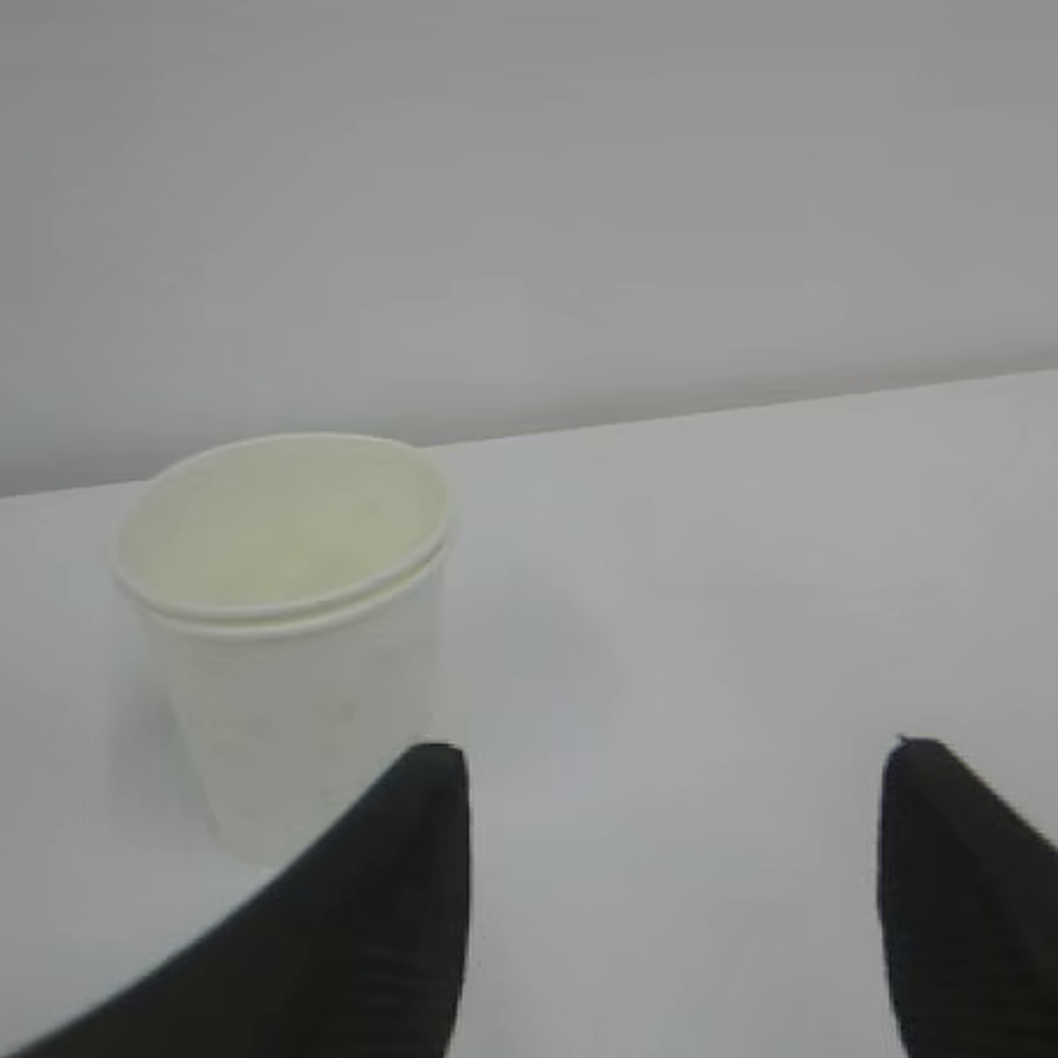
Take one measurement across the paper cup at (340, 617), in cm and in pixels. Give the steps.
Actual size ≈ 6.4 cm
Endpoints: (164, 688), (441, 578)
Size in the image = √((441 - 164)² + (688 - 578)²) = 298 px
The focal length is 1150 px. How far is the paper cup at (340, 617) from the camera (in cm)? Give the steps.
Distance = focal length × actual size / size in the image = 1150 × 6.4 / 298 = 24.7 cm
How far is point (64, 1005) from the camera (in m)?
0.25
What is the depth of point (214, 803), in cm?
28.2
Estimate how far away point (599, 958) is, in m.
0.27
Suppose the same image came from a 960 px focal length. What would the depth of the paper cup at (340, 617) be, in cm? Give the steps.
Distance = focal length × actual size / size in the image = 960 × 6.4 / 298 = 20.6 cm
